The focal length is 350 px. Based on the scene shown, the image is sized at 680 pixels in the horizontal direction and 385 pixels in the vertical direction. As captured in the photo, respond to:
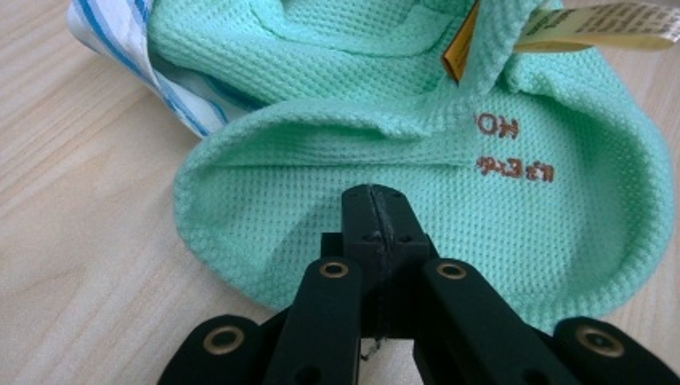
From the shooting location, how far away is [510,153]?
127mm

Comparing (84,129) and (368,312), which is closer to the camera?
(368,312)

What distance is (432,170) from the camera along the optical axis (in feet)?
0.343

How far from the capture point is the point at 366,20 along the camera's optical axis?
13.1 centimetres

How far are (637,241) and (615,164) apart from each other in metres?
0.027

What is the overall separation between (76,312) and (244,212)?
5.9 cm

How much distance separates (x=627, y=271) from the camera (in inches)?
4.36

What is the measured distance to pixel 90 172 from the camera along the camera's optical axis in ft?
0.369

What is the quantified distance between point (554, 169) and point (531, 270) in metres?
0.039

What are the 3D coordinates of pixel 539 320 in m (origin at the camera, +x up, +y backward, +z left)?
(-0.033, -0.091, -0.052)

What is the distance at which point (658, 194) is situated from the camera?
11.0 cm

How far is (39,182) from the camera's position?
0.110m

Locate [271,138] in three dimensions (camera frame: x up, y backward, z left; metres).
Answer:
(0.014, -0.092, 0.018)

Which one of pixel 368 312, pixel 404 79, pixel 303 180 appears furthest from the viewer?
pixel 404 79

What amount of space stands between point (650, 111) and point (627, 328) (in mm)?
91

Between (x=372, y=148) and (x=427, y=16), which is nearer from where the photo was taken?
(x=372, y=148)

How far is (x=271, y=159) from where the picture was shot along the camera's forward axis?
9.5 centimetres

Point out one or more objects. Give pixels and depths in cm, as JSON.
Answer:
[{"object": "green cloth", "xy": [449, 183], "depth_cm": 10.4}, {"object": "yellow tag", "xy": [595, 24], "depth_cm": 7.0}]
